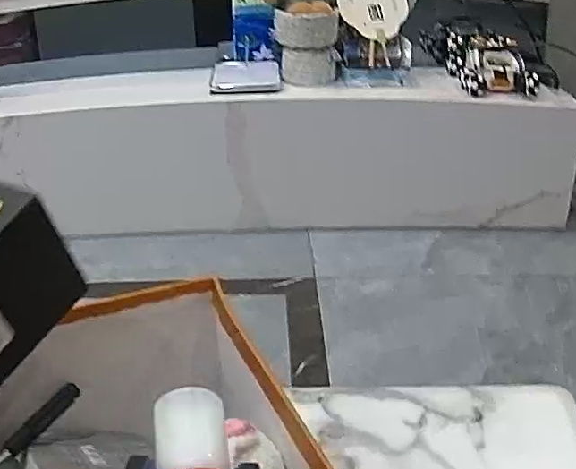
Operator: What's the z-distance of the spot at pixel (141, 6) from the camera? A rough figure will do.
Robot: 1.5 meters
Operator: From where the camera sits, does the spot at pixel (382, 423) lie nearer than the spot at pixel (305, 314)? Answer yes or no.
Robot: yes
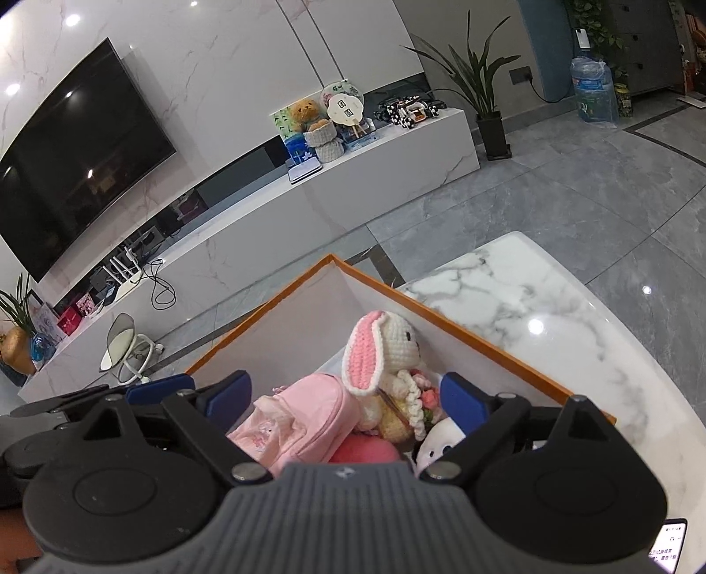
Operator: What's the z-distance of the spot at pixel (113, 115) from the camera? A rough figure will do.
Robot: 1.0 meters
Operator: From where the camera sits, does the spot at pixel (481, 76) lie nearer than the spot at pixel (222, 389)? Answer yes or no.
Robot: no
